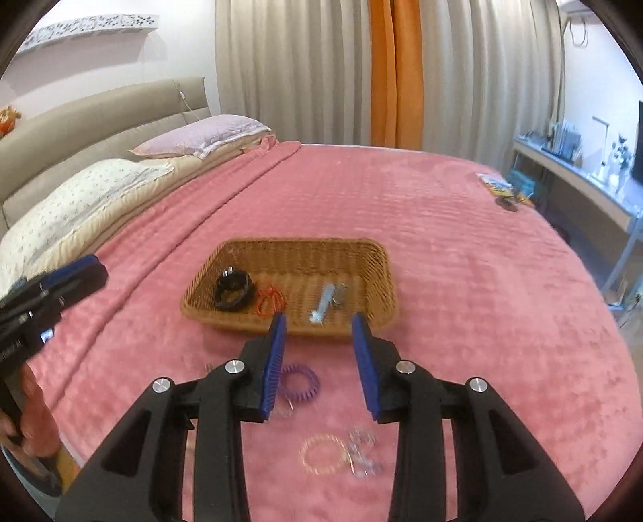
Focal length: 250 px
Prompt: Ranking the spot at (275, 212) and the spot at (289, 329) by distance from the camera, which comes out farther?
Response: The spot at (275, 212)

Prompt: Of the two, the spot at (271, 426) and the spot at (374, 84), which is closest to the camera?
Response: The spot at (271, 426)

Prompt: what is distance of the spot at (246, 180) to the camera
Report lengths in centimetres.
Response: 84.3 centimetres

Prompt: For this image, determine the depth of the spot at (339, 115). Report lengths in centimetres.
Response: 174.8 centimetres

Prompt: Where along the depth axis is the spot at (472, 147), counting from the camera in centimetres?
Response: 160.3 centimetres

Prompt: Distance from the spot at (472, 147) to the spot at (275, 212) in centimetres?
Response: 185.5 centimetres

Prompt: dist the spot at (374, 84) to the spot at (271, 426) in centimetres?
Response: 208.5 centimetres

